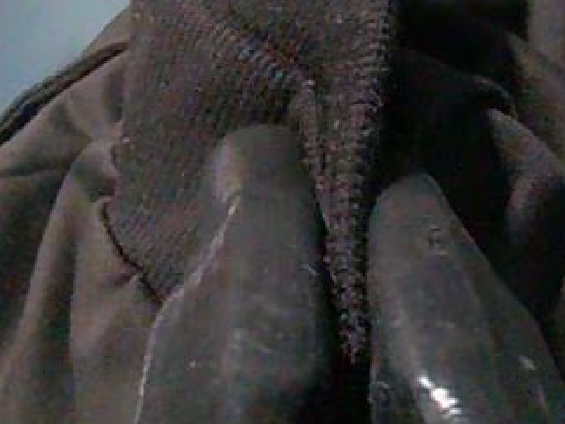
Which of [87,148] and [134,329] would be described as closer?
[134,329]

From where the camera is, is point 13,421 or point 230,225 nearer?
point 230,225

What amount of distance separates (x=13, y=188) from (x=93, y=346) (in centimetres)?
4.5

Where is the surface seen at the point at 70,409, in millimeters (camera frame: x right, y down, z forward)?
(-34, 31, 116)

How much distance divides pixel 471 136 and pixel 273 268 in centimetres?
5.5

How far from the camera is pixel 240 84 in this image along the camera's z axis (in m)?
0.09

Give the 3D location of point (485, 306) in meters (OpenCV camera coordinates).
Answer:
(0.017, 0.008, 0.060)

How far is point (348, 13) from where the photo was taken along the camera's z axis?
8.2cm

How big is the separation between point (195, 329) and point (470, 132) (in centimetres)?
6.2

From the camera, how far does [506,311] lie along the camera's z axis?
6.2 centimetres

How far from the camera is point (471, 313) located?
0.06 meters

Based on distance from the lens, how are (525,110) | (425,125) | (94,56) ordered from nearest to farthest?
(425,125)
(525,110)
(94,56)

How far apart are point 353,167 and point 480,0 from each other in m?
0.08

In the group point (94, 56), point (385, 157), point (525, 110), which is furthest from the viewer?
point (94, 56)

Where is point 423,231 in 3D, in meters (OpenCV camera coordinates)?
(0.013, 0.002, 0.066)

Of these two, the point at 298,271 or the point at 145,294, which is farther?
the point at 145,294

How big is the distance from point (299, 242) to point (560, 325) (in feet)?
0.19

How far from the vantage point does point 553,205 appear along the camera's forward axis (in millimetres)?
104

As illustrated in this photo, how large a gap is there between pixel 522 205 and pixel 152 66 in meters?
0.06

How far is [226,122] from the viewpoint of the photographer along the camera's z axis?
0.09m

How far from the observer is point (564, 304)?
10.6cm

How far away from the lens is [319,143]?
0.256ft

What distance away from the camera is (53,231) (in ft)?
0.42
